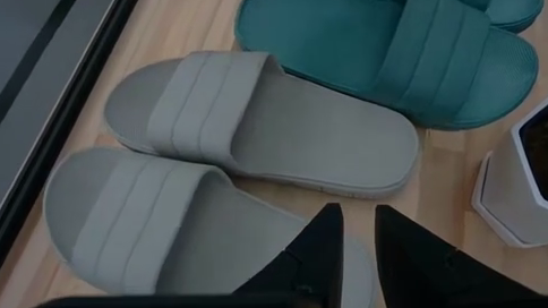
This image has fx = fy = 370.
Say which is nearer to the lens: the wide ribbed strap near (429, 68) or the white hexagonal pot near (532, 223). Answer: wide ribbed strap
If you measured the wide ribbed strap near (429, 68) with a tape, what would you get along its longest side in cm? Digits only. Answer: 10.6
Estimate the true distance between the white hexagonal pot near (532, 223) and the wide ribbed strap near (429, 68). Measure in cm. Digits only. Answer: 18.6
